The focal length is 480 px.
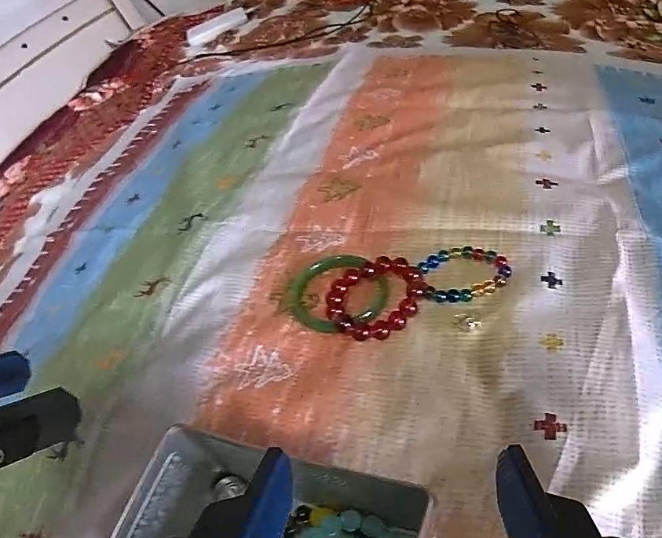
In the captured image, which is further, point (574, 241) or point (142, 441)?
point (574, 241)

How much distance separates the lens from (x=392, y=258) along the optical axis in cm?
37.2

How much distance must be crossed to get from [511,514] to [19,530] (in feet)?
1.151

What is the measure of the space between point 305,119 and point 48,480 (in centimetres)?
47.8

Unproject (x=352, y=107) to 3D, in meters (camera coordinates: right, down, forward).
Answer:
(0.022, -0.201, 0.579)

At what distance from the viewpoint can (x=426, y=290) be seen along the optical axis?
0.340 metres

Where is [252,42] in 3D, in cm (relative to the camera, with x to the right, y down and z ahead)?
(-16.7, -45.5, 88.4)

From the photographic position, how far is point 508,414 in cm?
25.5

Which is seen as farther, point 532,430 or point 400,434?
point 400,434

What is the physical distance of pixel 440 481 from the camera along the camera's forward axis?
0.237 m

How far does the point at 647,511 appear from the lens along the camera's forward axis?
188 mm

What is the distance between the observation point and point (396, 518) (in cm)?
20.6

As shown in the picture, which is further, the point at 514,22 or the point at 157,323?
the point at 514,22

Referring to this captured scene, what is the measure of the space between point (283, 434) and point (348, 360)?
6.6 centimetres

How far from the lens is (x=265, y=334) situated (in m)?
0.347

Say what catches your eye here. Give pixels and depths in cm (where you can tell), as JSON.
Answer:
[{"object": "small ring", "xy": [468, 323]}, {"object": "green bangle", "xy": [325, 294]}, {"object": "tin", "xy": [404, 498], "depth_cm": 18.2}]

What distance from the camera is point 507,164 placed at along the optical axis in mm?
424

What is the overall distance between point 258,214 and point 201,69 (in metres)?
0.552
